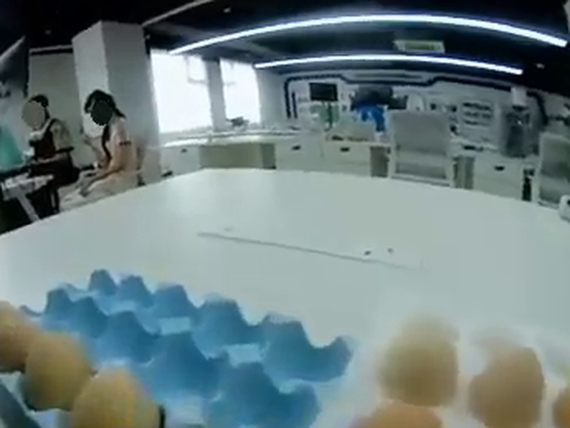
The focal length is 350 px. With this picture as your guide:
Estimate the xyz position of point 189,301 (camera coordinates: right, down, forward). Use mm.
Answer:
(-68, 63, 237)

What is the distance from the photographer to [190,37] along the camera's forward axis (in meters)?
5.239

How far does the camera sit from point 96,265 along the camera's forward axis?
377 millimetres

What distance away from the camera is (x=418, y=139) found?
229.2 cm

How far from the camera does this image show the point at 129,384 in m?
0.118

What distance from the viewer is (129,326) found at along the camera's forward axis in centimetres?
19.7

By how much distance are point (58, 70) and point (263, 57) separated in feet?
12.617

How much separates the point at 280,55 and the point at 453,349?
713.6cm

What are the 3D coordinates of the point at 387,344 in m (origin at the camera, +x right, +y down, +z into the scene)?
(0.059, 0.067, 0.175)

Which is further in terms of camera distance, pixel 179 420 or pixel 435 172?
pixel 435 172

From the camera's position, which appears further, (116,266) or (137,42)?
(137,42)

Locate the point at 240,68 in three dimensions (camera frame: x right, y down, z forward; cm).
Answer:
(-71.6, -287.0, 637.0)

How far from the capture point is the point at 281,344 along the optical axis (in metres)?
0.194

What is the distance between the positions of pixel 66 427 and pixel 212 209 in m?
0.523

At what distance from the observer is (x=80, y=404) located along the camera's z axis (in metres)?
0.108

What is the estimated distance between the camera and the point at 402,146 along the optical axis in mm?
2348

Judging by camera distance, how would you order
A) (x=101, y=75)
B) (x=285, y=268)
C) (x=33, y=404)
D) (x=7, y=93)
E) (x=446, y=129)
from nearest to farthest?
(x=33, y=404) < (x=285, y=268) < (x=7, y=93) < (x=446, y=129) < (x=101, y=75)

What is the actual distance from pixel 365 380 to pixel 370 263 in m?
0.231

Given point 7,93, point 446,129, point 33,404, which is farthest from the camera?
point 446,129

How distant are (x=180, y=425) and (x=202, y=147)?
10.476 ft

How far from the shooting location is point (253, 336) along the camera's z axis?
0.206 metres

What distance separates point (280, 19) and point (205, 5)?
1.150 metres

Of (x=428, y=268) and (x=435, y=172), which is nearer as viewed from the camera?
(x=428, y=268)
